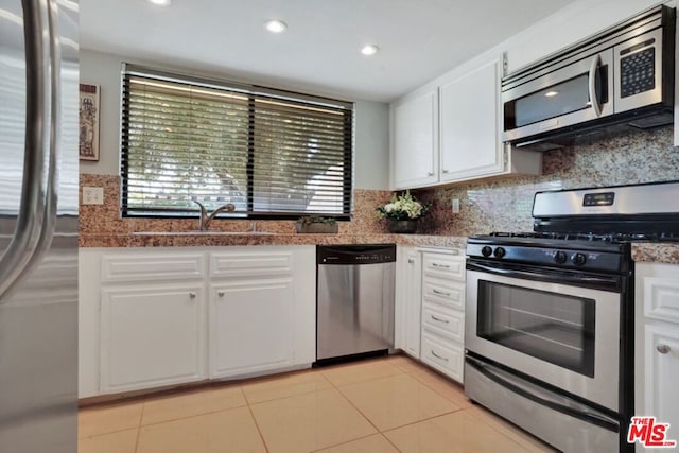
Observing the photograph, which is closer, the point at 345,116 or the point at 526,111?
the point at 526,111

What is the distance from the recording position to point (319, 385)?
7.09 ft

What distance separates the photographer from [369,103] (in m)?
3.20

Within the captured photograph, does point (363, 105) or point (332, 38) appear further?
point (363, 105)

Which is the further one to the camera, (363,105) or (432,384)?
(363,105)

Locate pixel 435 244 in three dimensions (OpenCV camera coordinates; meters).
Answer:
(0.60, 0.11, 2.26)

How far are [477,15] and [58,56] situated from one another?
1914 mm

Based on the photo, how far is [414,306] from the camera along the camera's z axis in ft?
8.07

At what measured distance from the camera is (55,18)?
0.62 m

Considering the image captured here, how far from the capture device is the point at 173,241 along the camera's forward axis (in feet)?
6.50

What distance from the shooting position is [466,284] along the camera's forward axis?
2004 mm

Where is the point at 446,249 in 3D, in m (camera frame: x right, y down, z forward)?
(0.64, 0.14, 2.19)

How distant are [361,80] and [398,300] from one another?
1656 millimetres

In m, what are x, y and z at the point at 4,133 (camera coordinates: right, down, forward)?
(-0.49, -0.14, 0.53)

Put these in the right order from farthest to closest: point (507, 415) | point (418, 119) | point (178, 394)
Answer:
point (418, 119) → point (178, 394) → point (507, 415)

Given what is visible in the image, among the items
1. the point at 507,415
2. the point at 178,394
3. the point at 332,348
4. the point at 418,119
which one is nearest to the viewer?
the point at 507,415

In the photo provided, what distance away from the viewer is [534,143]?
6.63 feet

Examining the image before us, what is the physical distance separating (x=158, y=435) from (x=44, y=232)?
1.46m

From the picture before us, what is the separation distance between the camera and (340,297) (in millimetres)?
2406

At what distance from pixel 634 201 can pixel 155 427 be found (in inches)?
97.4

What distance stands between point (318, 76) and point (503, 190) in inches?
60.8

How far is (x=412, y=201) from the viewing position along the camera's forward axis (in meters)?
2.97

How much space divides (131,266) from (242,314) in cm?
65
